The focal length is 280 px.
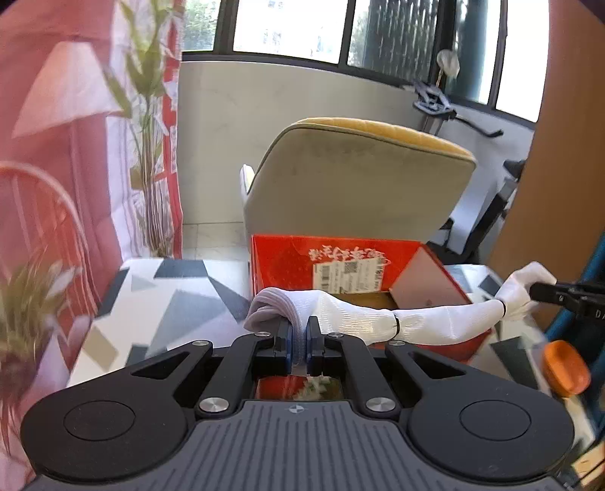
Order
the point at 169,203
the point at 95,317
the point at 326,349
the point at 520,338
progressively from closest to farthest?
the point at 326,349
the point at 95,317
the point at 520,338
the point at 169,203

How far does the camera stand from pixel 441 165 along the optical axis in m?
0.437

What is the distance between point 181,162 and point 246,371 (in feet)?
5.544

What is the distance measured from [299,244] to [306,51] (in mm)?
1576

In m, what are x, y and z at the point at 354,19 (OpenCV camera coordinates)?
(0.373, -1.536, 1.339)

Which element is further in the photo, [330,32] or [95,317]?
[330,32]

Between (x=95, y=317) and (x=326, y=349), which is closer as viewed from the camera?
(x=326, y=349)

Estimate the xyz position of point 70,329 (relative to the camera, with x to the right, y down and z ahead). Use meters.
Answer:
(-0.353, 0.117, 0.322)

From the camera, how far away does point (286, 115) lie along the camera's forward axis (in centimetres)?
150.1

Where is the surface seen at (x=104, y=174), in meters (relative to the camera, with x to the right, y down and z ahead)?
(-0.344, -0.143, 0.402)

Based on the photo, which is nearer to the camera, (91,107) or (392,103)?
(91,107)

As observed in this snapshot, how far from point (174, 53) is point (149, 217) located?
17.98 inches

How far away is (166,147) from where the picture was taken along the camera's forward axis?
69.2 cm

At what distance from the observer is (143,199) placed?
593 mm

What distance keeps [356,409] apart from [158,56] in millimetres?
745

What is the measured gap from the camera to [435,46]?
4.856ft

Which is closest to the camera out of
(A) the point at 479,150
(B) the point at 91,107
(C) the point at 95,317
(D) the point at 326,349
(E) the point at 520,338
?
(D) the point at 326,349

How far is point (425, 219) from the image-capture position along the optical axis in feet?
1.845

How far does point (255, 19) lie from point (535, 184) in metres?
1.651

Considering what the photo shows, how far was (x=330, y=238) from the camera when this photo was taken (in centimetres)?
45.2

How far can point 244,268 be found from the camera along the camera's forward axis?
0.570m

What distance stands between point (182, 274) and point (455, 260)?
1.207 m

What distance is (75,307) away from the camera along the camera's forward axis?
1.127 ft
